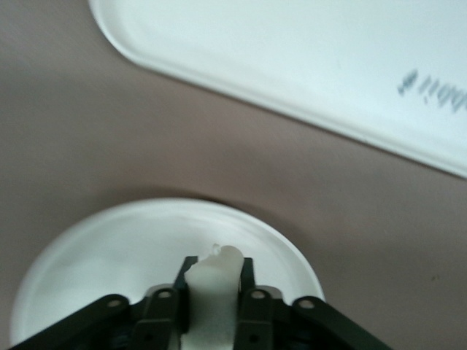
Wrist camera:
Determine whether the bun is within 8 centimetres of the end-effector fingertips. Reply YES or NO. YES.
